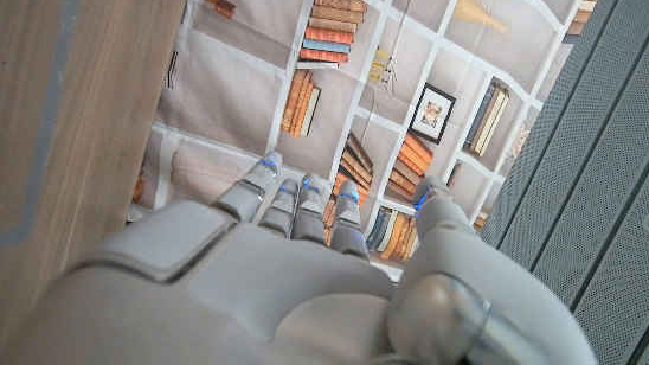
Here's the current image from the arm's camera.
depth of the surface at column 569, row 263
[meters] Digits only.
1.165
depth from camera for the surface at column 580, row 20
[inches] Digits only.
25.5
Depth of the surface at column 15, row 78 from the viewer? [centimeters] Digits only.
20.8
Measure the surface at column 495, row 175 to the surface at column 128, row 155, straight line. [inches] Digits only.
33.4
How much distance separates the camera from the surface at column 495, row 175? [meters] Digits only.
0.728
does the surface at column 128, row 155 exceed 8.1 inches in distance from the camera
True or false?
true
